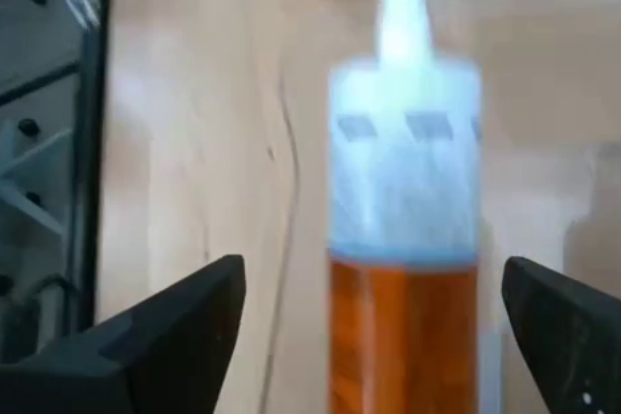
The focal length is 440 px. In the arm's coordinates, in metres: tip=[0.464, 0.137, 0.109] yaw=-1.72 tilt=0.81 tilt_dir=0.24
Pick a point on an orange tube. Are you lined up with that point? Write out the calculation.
Orange tube: pixel (403, 291)
Going straight down, the gripper lands at: (383, 286)
Offset right in the picture ≈ 0.004 m
Offset up in the picture ≈ -0.001 m
Picture right, in the arm's axes = (cos(yaw), sin(yaw)) = (cos(-1.72), sin(-1.72)) = (-0.149, -0.989)
Picture up, in the arm's axes = (-sin(yaw), cos(yaw)) = (0.989, -0.149)
Move = offset right × picture right + offset up × picture up = 0.004 × (-0.149, -0.989) + (-0.001) × (0.989, -0.149) = (-0.002, -0.004) m
Goal = tip + move = (0.464, 0.137) + (-0.002, -0.004) = (0.462, 0.133) m
Distance to move = √((-0.002)² + (-0.004)²) = 0.004 m
Lined up (within 0.02 m)? 0.004 < 0.02, so yes
